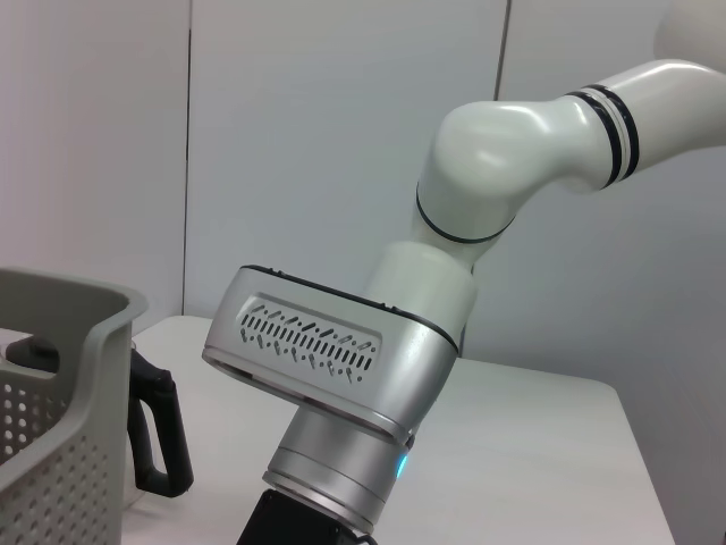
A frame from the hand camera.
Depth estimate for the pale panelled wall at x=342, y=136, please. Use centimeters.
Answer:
84.4 centimeters
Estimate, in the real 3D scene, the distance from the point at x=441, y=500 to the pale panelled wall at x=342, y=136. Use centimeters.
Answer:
46.1 centimeters
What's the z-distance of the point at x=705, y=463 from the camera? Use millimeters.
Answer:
861 millimeters
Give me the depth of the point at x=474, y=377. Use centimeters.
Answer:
81.4 centimeters
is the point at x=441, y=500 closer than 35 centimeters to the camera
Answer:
Nope
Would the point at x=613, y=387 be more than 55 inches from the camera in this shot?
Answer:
Nope
